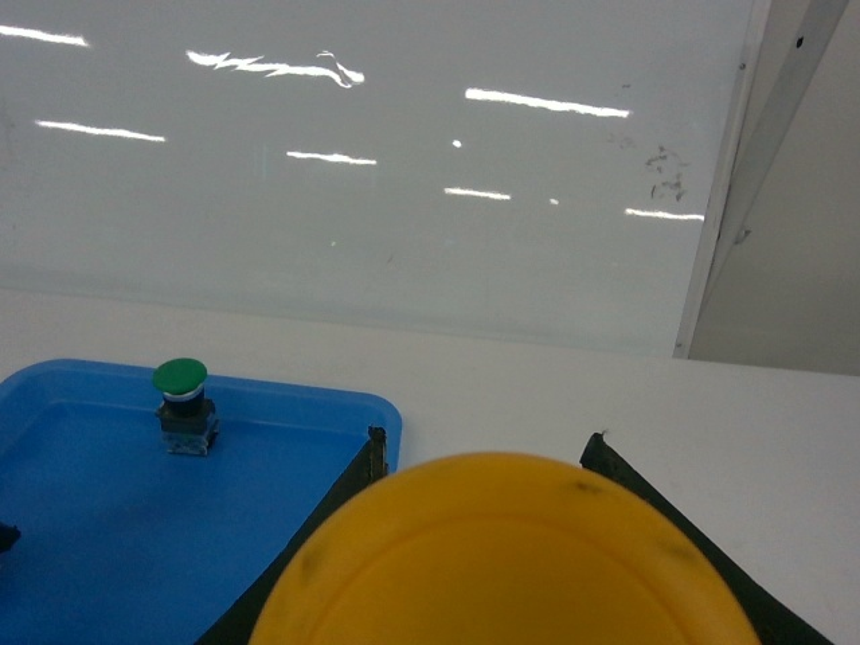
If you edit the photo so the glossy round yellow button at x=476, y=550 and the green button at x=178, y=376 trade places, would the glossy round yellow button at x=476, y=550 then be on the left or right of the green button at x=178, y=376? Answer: Left.
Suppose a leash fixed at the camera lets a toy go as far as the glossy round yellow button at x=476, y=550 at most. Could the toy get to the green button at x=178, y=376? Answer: No.
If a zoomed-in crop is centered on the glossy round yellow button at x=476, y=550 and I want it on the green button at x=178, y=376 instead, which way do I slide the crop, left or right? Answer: Left.
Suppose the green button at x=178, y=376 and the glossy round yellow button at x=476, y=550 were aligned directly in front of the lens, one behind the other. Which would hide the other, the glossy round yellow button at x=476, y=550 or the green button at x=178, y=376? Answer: The glossy round yellow button.
